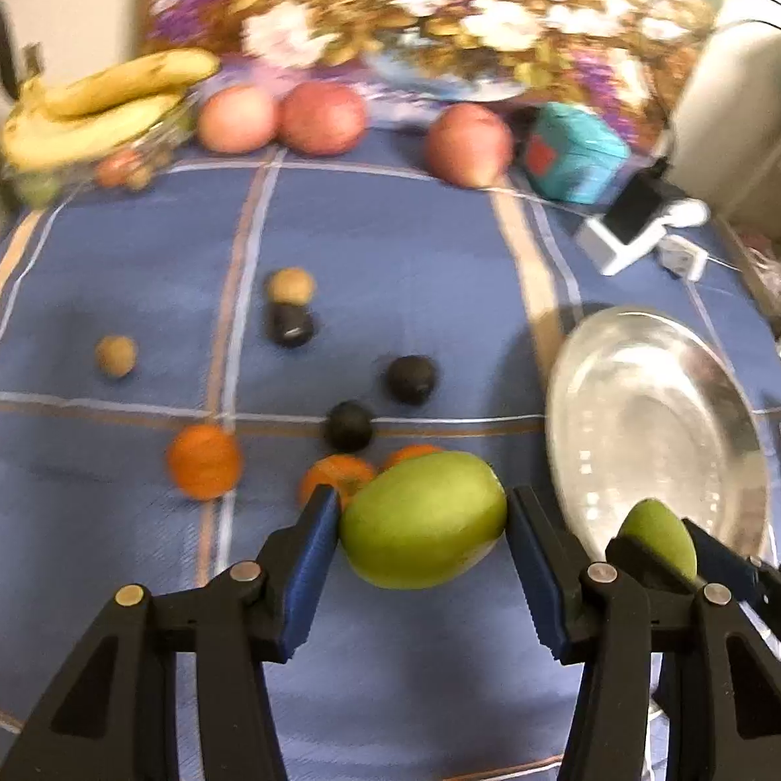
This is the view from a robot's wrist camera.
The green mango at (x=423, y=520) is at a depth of 10.4 centimetres.
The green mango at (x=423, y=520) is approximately 5.0 centimetres in width.
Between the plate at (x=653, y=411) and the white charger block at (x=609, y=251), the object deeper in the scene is the white charger block.
